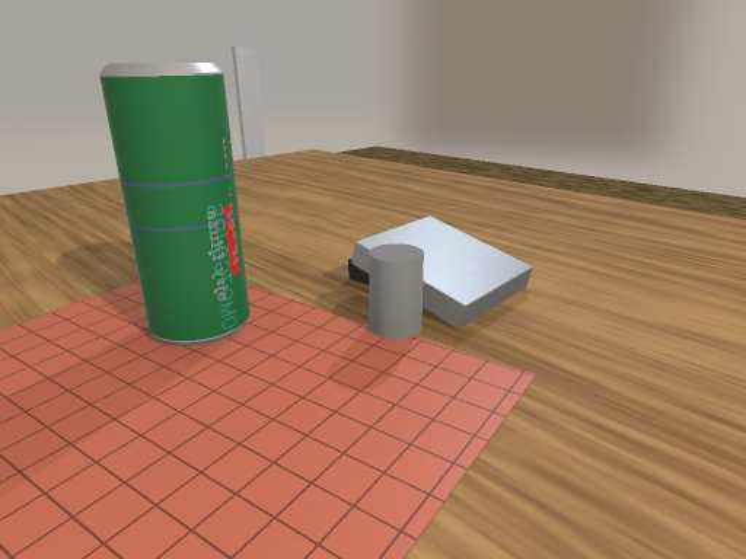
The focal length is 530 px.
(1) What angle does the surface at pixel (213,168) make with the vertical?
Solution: about 0 degrees
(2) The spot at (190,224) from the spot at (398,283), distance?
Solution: about 10.2 cm
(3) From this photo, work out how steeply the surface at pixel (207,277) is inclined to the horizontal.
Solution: about 90 degrees
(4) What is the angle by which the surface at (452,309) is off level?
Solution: about 89 degrees
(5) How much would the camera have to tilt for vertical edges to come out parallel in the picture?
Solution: about 23 degrees
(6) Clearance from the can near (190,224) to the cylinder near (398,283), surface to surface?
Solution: about 6.6 cm
